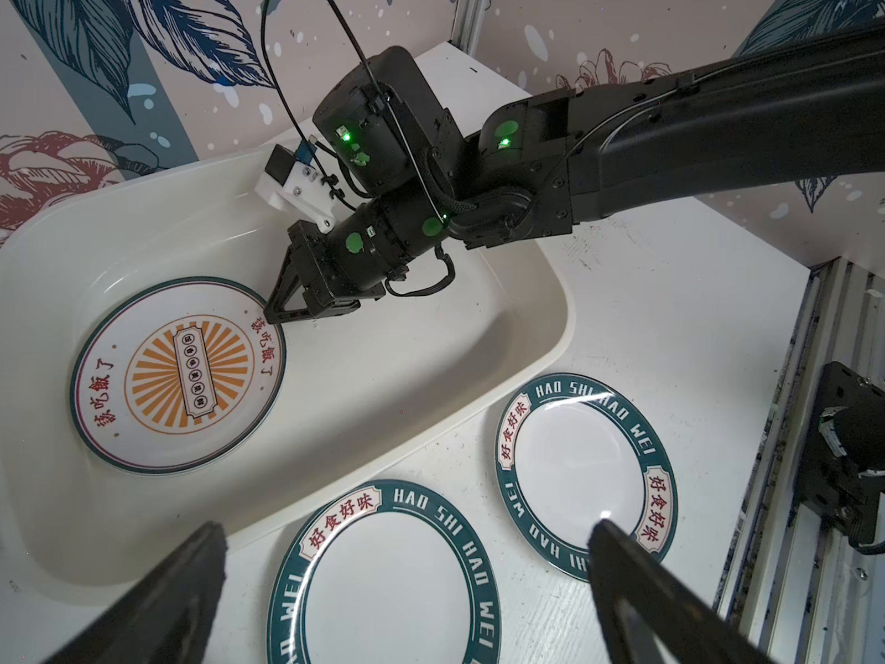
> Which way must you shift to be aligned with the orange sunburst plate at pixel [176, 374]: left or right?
Left
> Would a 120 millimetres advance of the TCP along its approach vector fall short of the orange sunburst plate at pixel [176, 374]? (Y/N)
Y
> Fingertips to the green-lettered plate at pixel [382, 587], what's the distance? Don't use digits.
Two hundred sixty-two millimetres
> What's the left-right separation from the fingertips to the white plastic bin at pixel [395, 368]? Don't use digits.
Left seven millimetres
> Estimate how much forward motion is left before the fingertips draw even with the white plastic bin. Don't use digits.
Two hundred seventy-four millimetres
